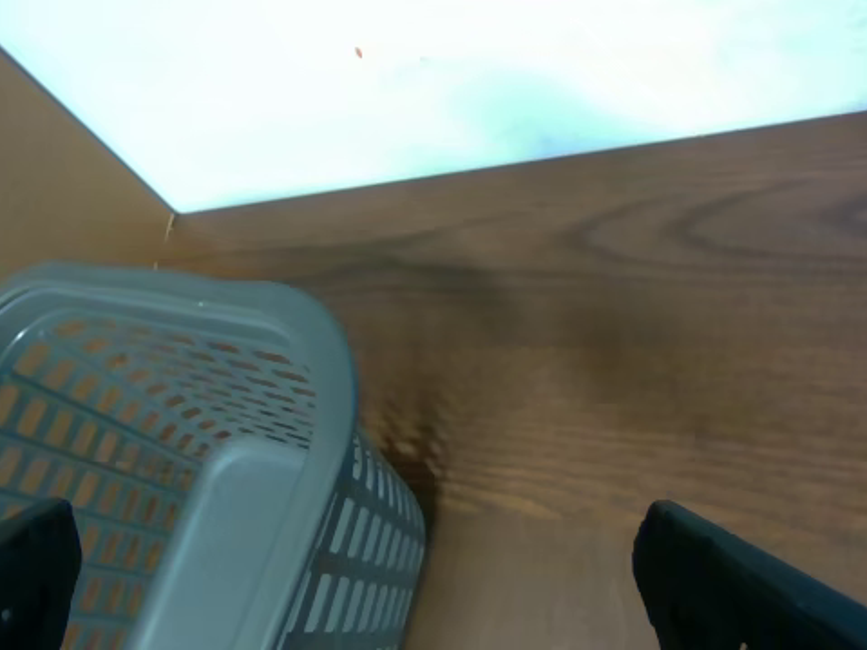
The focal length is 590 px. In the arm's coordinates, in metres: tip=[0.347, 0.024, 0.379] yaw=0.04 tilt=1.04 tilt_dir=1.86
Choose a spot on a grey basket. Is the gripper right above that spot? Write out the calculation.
Grey basket: pixel (136, 393)
Where the gripper would land: (563, 640)
Offset right in the image ≈ -0.286 m
Offset up in the image ≈ 0.172 m
Image right, in the arm's axes = (cos(yaw), sin(yaw)) = (cos(0.04), sin(0.04)) = (0.999, 0.040)
Image up, in the arm's axes = (-sin(yaw), cos(yaw)) = (-0.040, 0.999)
Move = offset right × image right + offset up × image up = -0.286 × (0.999, 0.040) + 0.172 × (-0.040, 0.999) = (-0.293, 0.160) m
Goal = tip + move = (0.347, 0.024) + (-0.293, 0.160) = (0.054, 0.184) m
Length of the move = √((-0.293)² + 0.160²) = 0.334 m
Lined up (within 0.02 m)? 0.334 ≥ 0.02, so no
